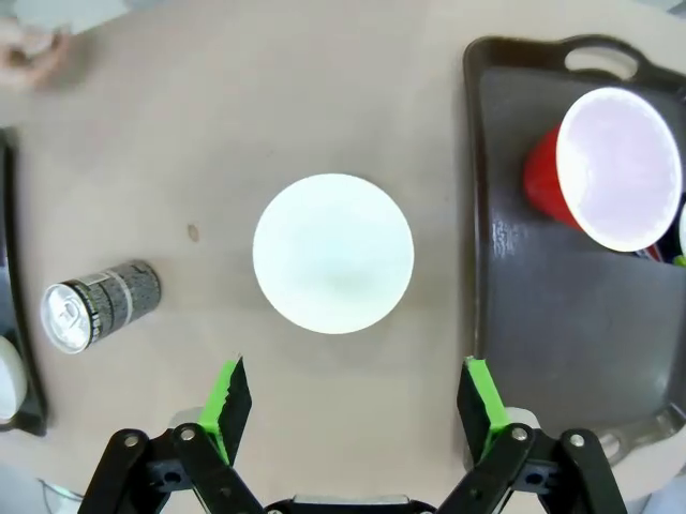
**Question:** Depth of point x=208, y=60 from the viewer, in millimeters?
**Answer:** Depth: 304 millimeters.

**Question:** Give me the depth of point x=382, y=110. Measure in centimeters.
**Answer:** 30.2 centimeters, roughly.

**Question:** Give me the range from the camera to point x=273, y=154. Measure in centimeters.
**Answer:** 31.2 centimeters.

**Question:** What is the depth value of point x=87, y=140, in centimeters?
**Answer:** Close to 32.2 centimeters.

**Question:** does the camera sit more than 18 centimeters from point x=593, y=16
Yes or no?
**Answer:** Yes.

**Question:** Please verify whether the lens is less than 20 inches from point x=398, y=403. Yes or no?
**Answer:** Yes.

